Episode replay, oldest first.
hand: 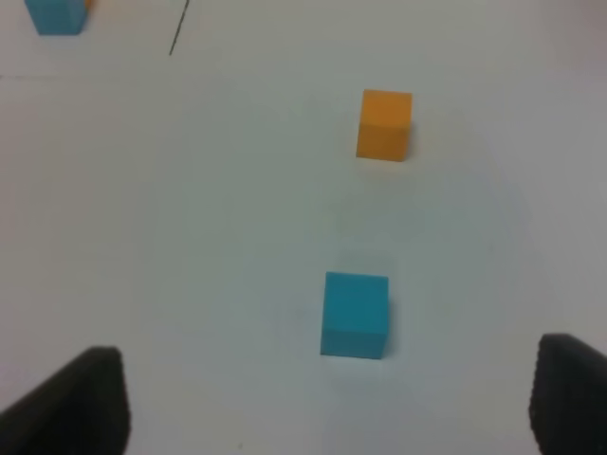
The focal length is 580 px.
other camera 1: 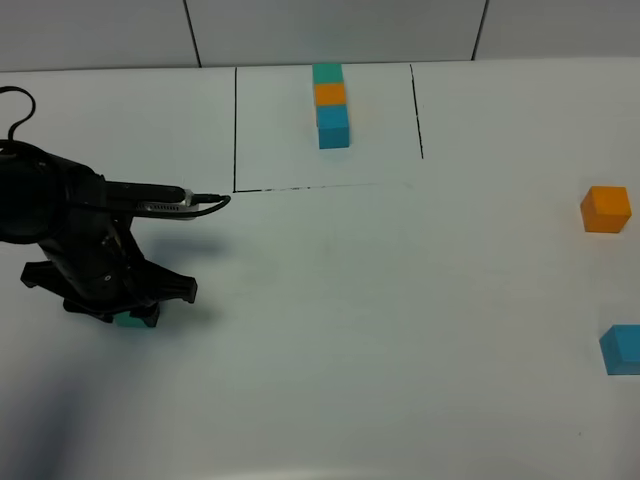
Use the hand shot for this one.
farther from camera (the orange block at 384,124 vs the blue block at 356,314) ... the orange block
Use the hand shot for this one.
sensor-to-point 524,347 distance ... 38.9 cm
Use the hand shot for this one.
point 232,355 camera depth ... 38.4 cm
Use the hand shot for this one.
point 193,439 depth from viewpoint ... 35.1 cm
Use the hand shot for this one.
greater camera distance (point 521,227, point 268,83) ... point 268,83
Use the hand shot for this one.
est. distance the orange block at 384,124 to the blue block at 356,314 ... 17.3 cm
